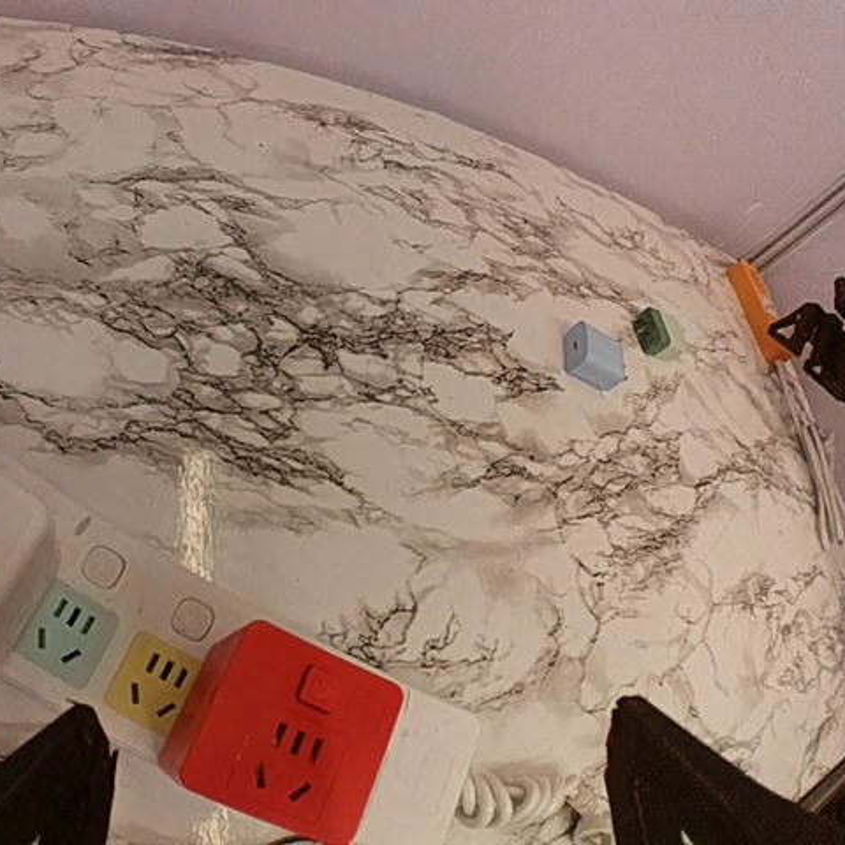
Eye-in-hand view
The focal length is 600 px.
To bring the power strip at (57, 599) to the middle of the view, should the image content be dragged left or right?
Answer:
right
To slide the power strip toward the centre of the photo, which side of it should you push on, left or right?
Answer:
left
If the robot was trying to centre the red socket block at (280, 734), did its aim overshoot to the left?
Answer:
no
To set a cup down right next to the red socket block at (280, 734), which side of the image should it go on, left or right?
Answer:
left
